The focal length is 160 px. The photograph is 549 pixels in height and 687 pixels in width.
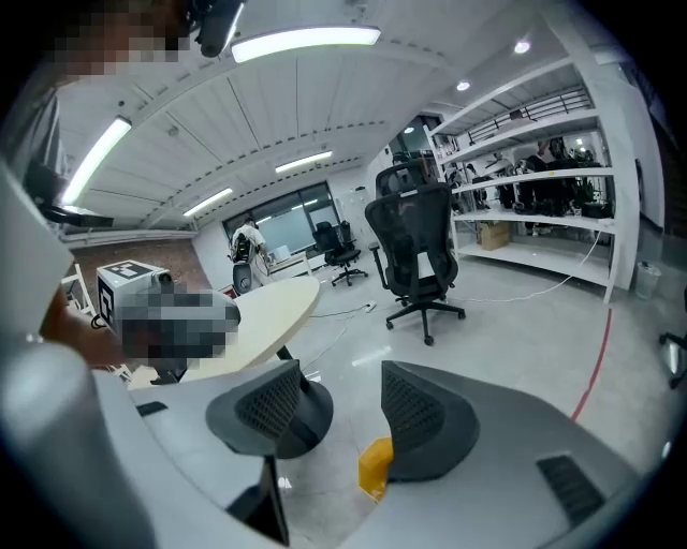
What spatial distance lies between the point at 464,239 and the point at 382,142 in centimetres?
341.4

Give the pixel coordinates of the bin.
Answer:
(377, 465)

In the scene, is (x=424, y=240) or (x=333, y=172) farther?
(x=333, y=172)

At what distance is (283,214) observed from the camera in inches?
194.90

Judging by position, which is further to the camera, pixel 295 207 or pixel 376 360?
pixel 295 207

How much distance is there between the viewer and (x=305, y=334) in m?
1.847

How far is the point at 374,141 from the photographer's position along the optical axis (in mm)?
3437

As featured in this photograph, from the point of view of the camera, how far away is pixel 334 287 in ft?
9.967

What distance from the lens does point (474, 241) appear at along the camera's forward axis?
221.3cm

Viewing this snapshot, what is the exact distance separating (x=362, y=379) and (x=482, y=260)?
2353 mm

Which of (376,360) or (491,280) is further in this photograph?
(491,280)

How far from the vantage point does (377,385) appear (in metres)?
0.936

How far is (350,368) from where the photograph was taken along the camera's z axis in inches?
45.46

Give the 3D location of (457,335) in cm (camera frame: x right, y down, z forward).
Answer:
(90.1, 40.1, 104.0)

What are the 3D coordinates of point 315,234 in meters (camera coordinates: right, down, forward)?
(-0.443, -0.903, 2.997)

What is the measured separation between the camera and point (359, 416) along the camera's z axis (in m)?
0.771

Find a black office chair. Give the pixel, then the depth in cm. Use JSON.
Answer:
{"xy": [420, 257], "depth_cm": 95.5}

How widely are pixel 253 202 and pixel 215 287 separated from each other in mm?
3072

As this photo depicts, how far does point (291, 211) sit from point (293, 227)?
538 mm
